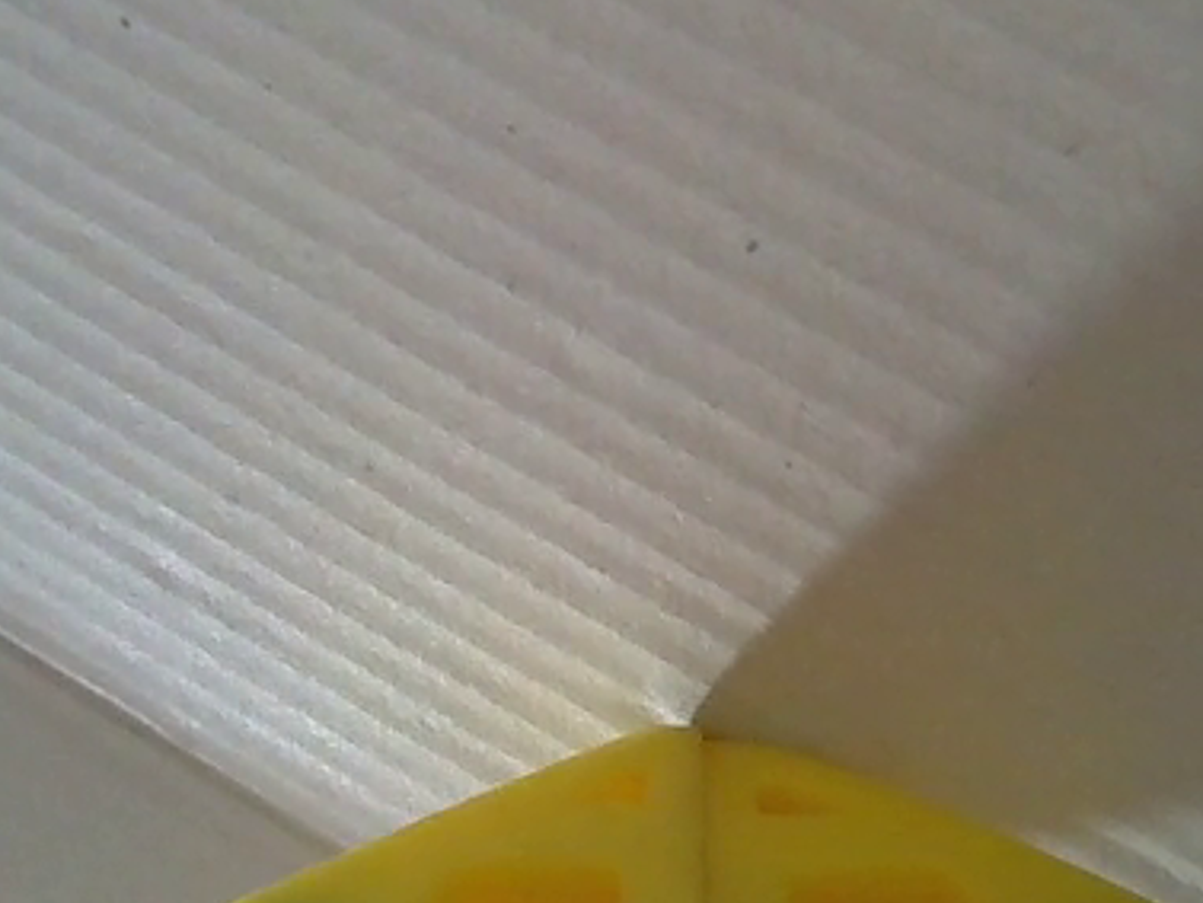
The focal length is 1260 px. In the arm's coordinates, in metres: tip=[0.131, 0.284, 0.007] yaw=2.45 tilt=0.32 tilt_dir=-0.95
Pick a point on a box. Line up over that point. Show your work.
Box: at (477, 78)
Spot straight below the gripper: (707, 791)
Error right in the picture ≈ -0.014 m
Error up in the picture ≈ 0.052 m
Picture right, in the arm's axes = (cos(yaw), sin(yaw)) = (cos(2.45), sin(2.45)) = (-0.770, 0.638)
Picture up, in the arm's axes = (-sin(yaw), cos(yaw)) = (-0.638, -0.770)
Move = error right × picture right + error up × picture up = -0.014 × (-0.770, 0.638) + 0.052 × (-0.638, -0.770) = (-0.022, -0.049) m
Target = tip + move = (0.131, 0.284) + (-0.022, -0.049) = (0.109, 0.235) m
Length of the move = √((-0.022)² + (-0.049)²) = 0.054 m
Lined up to begin with (within 0.02 m)? 0.054 ≥ 0.02, so no
